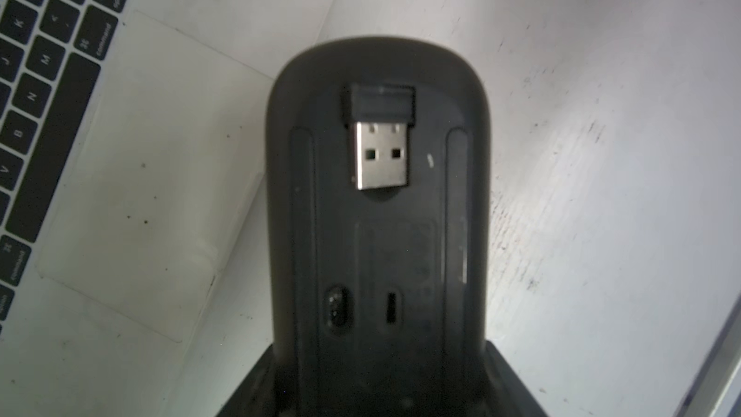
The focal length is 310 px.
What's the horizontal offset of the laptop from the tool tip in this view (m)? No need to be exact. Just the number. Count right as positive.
-0.13
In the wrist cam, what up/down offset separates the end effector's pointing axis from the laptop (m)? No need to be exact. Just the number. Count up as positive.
+0.08
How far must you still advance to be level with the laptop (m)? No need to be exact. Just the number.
0.11
